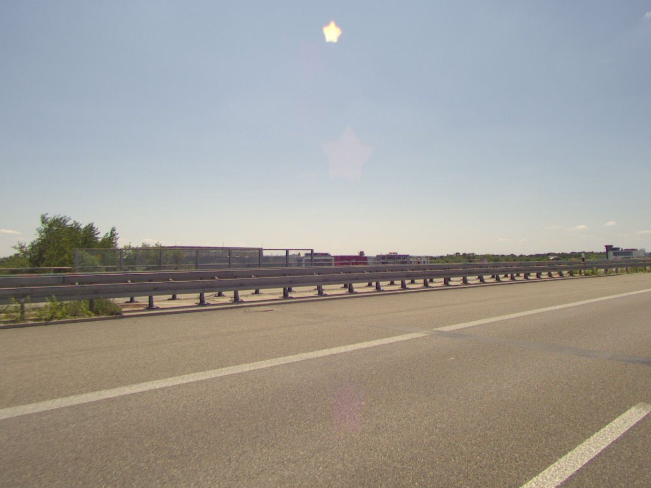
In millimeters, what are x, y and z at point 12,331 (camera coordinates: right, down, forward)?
(-5430, 1463, 7907)

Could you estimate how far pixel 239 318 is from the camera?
9649mm

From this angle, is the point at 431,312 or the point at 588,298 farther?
the point at 588,298

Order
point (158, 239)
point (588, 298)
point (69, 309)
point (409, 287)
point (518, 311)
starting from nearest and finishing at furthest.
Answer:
1. point (69, 309)
2. point (518, 311)
3. point (588, 298)
4. point (409, 287)
5. point (158, 239)

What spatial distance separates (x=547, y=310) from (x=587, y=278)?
1407cm

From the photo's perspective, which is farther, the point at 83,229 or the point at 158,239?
the point at 83,229

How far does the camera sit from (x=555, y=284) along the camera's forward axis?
18.8m

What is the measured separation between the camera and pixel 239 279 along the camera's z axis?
12.3m

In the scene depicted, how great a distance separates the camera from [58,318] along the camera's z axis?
9.09 meters

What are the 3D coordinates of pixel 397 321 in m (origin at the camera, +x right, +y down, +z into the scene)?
(1.43, 1.49, 9.30)

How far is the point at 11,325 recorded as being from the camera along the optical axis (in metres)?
8.53

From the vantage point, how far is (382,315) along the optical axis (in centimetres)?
1022

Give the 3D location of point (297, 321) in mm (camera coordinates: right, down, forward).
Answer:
(-568, 1492, 9381)

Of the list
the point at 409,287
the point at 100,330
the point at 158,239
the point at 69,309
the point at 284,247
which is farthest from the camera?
the point at 158,239

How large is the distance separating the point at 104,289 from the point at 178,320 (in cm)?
214

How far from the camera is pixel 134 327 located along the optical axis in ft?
27.6

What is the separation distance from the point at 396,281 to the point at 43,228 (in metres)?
73.1

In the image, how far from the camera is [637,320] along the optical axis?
9.69 m

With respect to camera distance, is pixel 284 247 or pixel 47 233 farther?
pixel 47 233

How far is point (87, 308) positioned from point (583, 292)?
1465 centimetres

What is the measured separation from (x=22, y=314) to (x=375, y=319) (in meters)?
7.08

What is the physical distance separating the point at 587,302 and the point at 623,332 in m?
4.84

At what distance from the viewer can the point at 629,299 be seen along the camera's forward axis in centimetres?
1368
